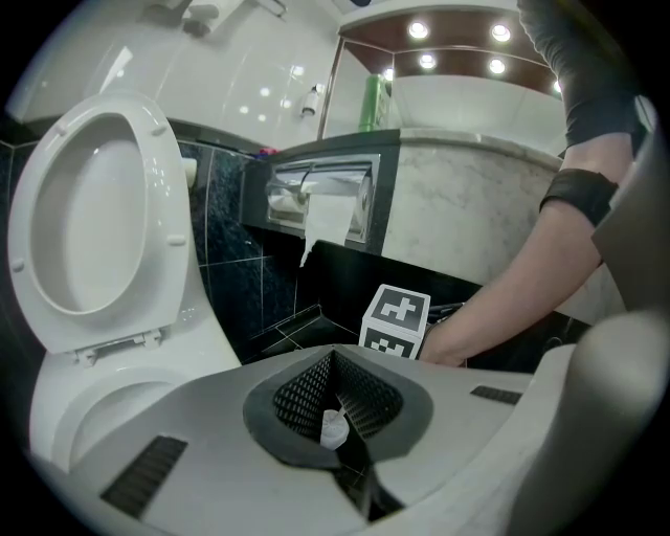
What's the 3D distance the surface at x=469, y=228 to the surface at x=365, y=319?
approx. 199 millimetres
Tell me if the toilet-paper holder near x=337, y=180 is nearer to the camera than 700 millimetres.
yes
Say the depth of the surface at x=365, y=319.
approx. 159 millimetres
